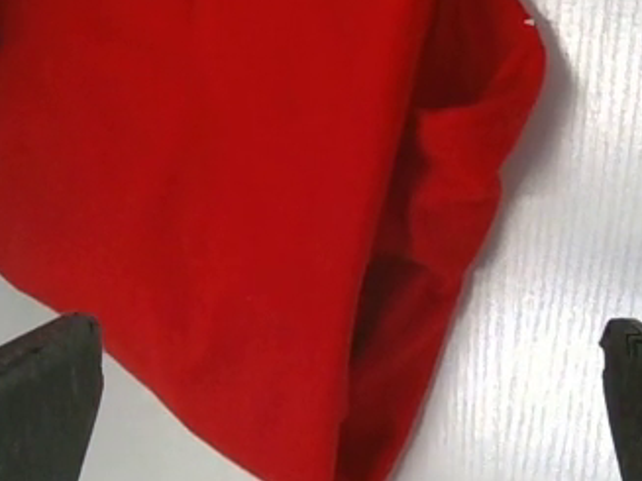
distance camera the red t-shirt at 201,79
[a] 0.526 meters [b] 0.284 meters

b

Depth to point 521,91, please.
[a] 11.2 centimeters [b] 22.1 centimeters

b

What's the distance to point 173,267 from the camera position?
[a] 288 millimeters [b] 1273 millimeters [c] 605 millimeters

a

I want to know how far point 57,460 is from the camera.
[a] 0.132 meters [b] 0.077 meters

a

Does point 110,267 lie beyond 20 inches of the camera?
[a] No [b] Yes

a

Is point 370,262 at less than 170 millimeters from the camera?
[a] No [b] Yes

a

